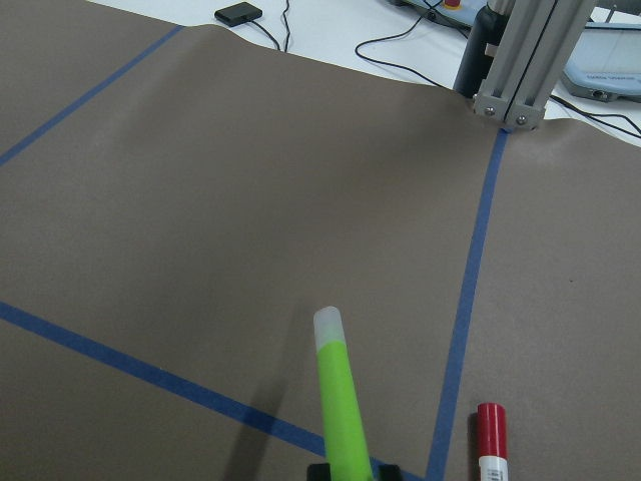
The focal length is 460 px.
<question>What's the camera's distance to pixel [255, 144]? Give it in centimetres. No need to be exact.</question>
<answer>43cm</answer>
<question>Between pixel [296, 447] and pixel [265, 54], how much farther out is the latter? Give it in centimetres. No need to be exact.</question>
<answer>28cm</answer>
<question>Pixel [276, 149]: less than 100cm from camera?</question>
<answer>yes</answer>
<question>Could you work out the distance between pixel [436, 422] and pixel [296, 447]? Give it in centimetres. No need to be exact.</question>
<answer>8cm</answer>
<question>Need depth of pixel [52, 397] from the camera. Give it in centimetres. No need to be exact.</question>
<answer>27cm</answer>
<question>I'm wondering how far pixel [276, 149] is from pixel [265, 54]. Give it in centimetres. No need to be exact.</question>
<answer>17cm</answer>
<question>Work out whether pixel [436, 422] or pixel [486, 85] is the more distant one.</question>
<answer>pixel [486, 85]</answer>
